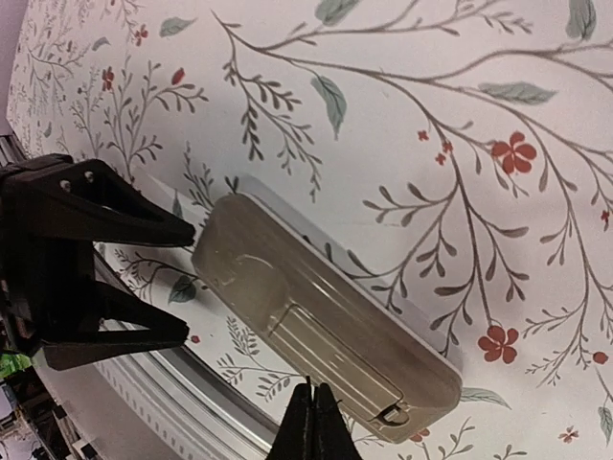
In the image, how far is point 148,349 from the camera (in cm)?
14.3

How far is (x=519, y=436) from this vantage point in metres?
0.109

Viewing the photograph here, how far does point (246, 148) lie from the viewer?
144 millimetres

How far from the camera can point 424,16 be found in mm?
98

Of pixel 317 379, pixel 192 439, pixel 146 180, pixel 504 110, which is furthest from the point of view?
pixel 192 439

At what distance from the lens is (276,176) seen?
14.0 centimetres

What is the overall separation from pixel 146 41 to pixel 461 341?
0.764ft

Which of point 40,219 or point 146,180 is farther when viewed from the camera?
point 146,180

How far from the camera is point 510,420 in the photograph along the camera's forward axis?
0.364 feet

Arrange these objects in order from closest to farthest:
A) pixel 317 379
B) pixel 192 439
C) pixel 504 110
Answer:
pixel 504 110 → pixel 317 379 → pixel 192 439

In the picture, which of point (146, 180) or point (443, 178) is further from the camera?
point (146, 180)

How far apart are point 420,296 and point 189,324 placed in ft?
0.462

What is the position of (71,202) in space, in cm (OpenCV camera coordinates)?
(-9.6, -1.0, 10.8)

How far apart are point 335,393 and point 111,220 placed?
0.376 ft

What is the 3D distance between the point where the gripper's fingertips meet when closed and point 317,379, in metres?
0.031

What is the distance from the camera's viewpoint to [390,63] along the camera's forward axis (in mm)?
109

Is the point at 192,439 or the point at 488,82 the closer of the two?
the point at 488,82

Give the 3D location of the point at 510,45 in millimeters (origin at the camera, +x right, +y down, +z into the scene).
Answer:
(71, -64, 87)

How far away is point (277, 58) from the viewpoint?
5.05 inches

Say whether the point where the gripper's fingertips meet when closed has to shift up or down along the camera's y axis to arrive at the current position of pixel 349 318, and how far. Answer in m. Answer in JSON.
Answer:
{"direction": "up", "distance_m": 0.019}

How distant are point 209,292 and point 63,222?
8.9 centimetres

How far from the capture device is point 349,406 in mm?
118

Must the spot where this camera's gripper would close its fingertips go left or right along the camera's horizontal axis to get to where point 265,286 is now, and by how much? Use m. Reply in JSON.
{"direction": "left", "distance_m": 0.018}

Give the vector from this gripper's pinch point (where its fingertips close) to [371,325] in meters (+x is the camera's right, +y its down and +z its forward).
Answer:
(0.022, -0.016, 0.022)

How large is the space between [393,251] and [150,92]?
0.160 metres

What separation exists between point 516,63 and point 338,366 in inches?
5.09

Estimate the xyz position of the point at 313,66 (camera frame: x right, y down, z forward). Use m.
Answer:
(0.002, -0.065, 0.122)
